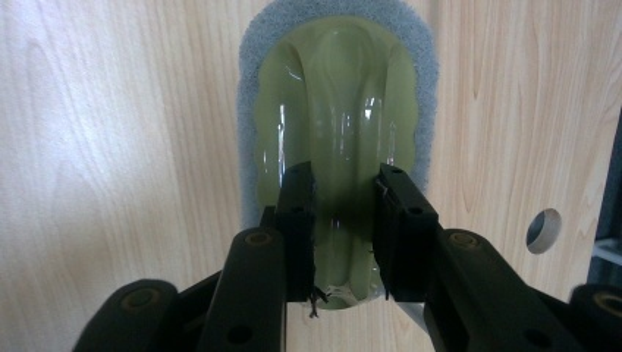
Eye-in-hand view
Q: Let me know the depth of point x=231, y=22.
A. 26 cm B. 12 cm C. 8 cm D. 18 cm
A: D
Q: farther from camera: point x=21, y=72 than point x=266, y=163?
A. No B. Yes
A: B
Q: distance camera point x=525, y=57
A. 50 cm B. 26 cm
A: B
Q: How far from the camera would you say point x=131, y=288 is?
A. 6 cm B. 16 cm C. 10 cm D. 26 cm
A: A
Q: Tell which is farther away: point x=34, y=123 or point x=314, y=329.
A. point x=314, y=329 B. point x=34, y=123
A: A
